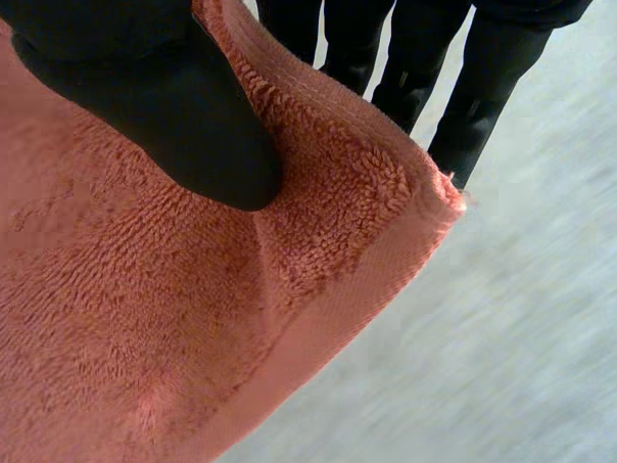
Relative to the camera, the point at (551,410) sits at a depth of 0.574 metres.
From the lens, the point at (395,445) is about 0.548 metres away.
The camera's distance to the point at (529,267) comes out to 0.593 metres.
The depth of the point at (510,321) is 0.582 metres.
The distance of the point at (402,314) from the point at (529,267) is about 0.203 metres.
